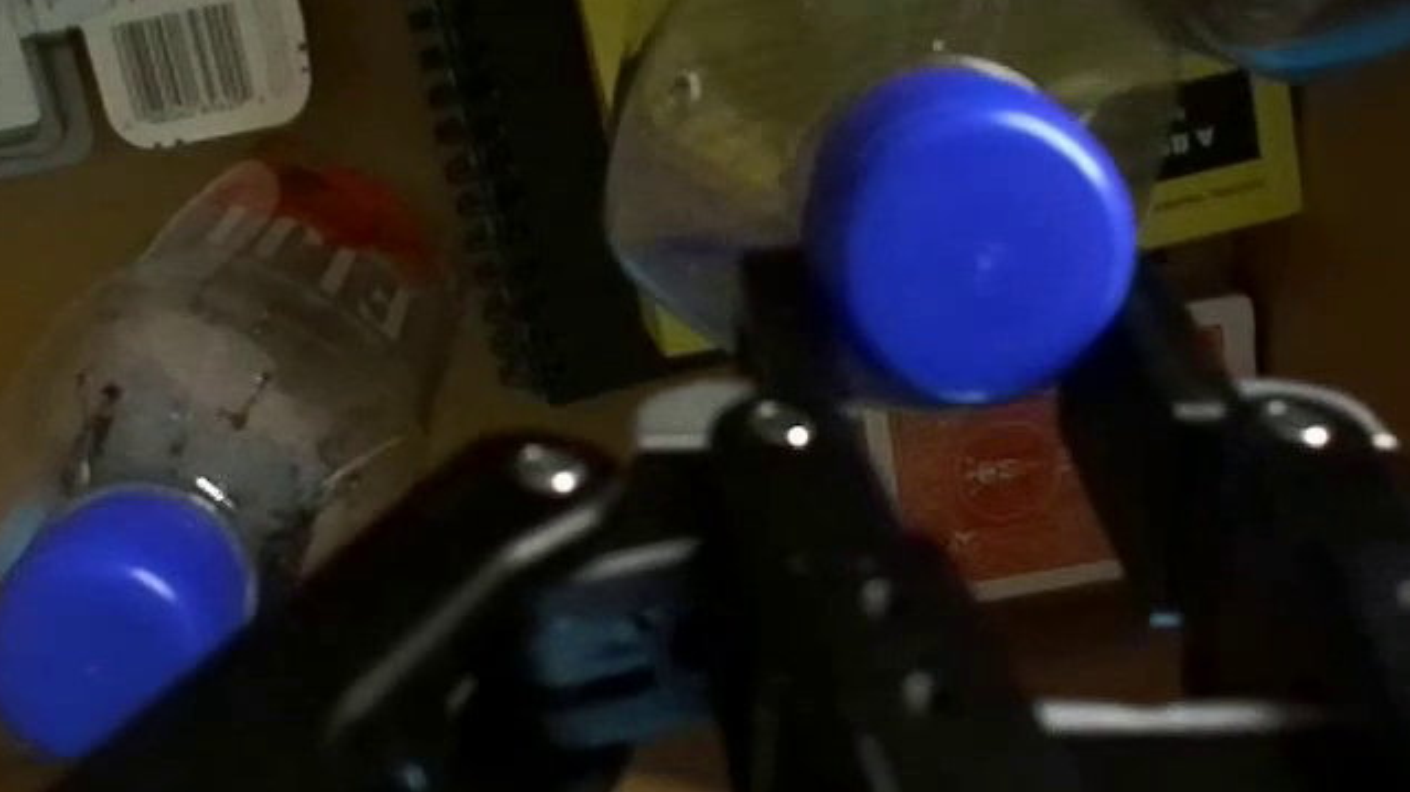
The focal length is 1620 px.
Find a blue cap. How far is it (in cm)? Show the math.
Position in the image: (965, 206)
Endpoints: (901, 76), (1042, 388)
Size in the image = √((1042 - 901)² + (388 - 76)²) = 342 px
Physical size ≈ 3.1 cm
Distance = focal length · physical size / size in the image = 1620 · 3.1 / 342 = 14.7 cm
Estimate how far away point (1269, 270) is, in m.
0.36
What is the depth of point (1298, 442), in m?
0.13
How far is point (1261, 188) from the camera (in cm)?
34.2
